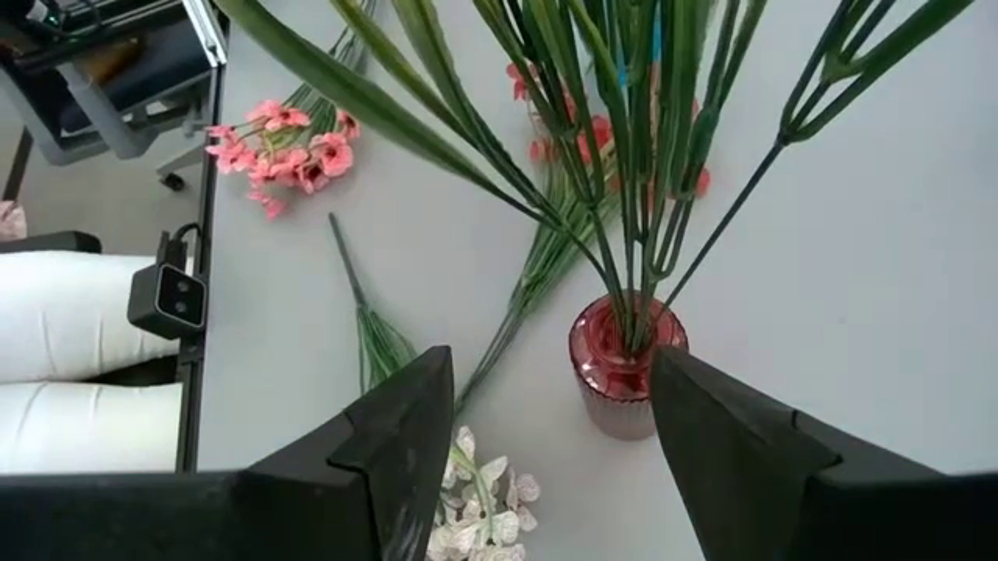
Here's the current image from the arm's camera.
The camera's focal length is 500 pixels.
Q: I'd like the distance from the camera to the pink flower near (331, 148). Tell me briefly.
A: Roughly 16.8 inches from the viewpoint.
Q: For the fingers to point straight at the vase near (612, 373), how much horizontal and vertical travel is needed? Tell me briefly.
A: That's 1.3 inches right and 2.1 inches down.
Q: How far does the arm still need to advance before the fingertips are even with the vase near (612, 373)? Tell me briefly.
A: It's 3.5 inches.
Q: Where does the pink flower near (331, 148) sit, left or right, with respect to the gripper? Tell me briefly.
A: For the pink flower near (331, 148), it's left.
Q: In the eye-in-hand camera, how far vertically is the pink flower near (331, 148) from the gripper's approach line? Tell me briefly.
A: 0.6 inches up.
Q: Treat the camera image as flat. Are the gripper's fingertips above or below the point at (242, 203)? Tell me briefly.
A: In the camera image, the gripper's fingertips are below the point at (242, 203).
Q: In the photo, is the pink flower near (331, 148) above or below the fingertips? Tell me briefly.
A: In the photo, the pink flower near (331, 148) is above the fingertips.
